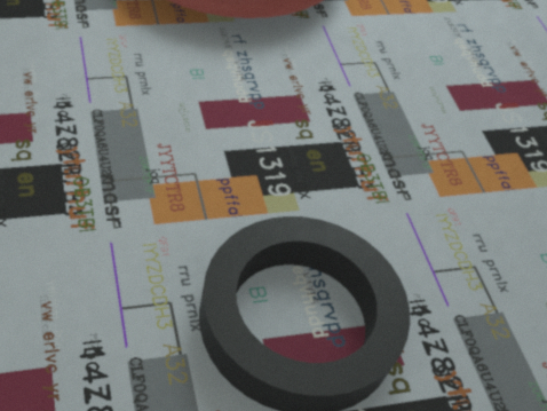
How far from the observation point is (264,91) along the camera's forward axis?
0.526 m

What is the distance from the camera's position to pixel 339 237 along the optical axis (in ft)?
1.384

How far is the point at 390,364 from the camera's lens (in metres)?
0.375

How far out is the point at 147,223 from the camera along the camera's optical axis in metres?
0.435

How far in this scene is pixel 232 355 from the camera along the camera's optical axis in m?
0.362

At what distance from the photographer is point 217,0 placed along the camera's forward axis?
0.577 meters

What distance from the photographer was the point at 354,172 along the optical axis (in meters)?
0.490

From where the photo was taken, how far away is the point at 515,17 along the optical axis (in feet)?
2.072

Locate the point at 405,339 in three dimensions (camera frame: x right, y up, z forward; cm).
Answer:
(6.8, -7.0, 38.6)

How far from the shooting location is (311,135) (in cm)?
50.5

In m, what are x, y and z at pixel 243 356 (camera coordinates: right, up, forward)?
(-0.015, -0.075, 0.363)
